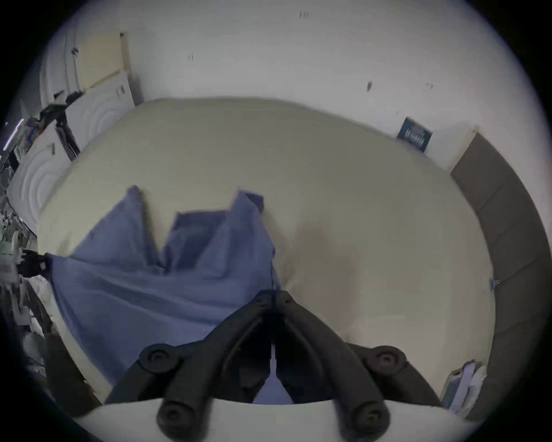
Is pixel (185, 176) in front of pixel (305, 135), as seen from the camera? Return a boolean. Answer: True
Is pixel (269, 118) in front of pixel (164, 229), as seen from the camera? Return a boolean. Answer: False
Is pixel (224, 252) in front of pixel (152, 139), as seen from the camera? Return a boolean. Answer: True
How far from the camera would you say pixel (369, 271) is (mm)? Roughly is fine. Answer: Roughly 239 millimeters from the viewpoint.
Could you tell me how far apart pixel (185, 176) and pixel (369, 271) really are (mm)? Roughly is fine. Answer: Best guess: 445 millimeters.
